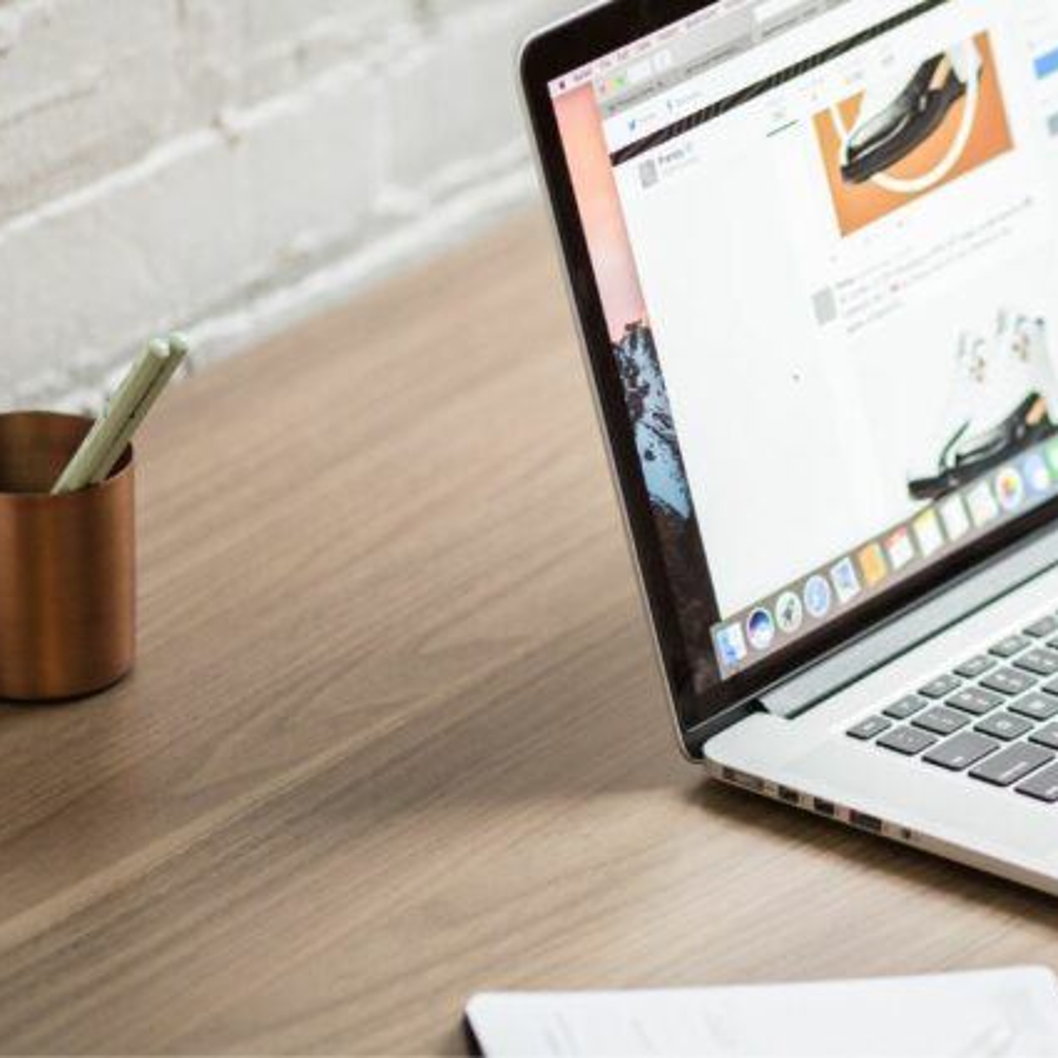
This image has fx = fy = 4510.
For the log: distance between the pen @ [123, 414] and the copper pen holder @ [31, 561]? 6 centimetres
